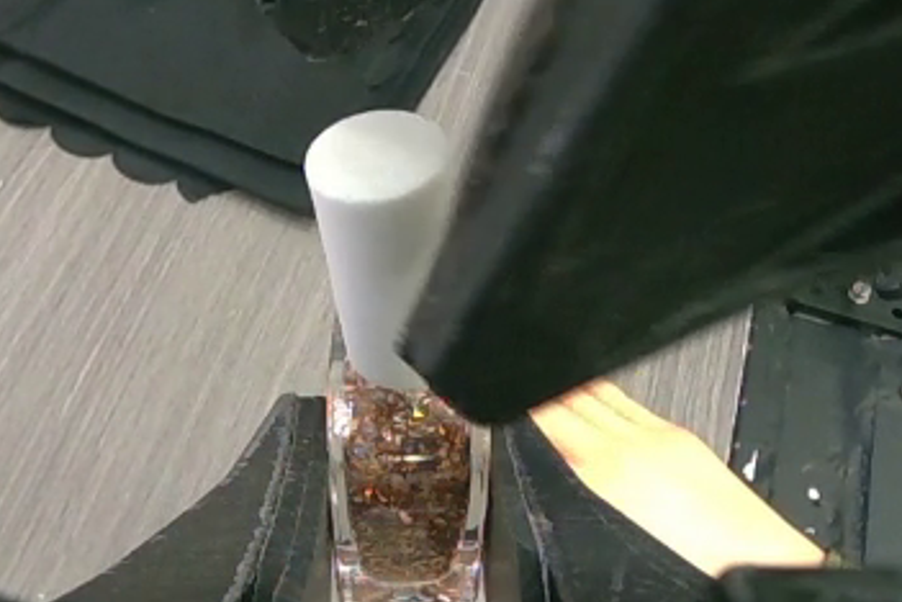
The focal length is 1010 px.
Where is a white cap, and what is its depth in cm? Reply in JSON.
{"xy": [376, 222], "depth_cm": 10.2}
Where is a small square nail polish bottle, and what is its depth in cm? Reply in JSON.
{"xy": [407, 505], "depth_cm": 12.2}
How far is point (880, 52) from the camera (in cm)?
6.4
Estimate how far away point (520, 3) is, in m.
0.579
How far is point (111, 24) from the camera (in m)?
0.549
